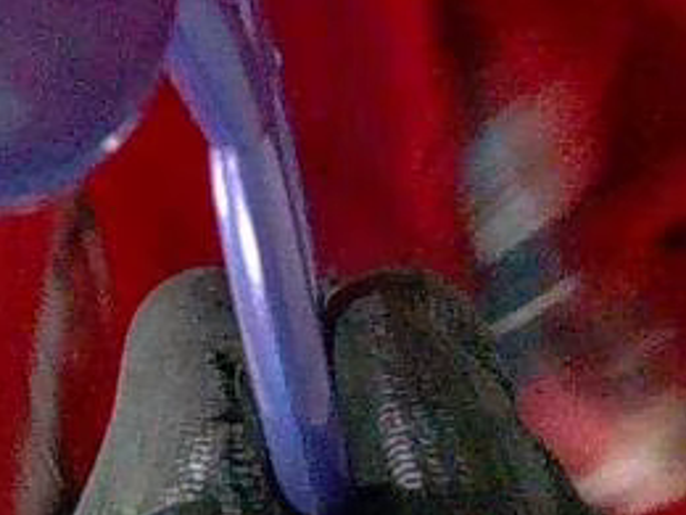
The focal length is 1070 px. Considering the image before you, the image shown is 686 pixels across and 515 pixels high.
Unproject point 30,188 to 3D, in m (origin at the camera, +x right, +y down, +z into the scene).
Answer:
(-0.017, -0.004, 0.058)

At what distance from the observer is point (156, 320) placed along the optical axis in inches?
3.03

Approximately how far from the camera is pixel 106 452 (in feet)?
0.227

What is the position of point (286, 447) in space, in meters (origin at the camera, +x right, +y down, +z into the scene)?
(-0.004, 0.012, 0.066)

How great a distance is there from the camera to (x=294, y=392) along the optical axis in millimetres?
67

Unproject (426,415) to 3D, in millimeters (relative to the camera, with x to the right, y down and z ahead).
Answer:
(5, 10, 68)

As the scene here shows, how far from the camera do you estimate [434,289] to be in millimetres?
80

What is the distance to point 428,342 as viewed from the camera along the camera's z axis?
7.4cm

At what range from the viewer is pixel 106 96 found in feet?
0.198

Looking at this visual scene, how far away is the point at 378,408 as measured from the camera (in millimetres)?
69

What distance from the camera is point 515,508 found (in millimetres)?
64

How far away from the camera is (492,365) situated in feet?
0.248
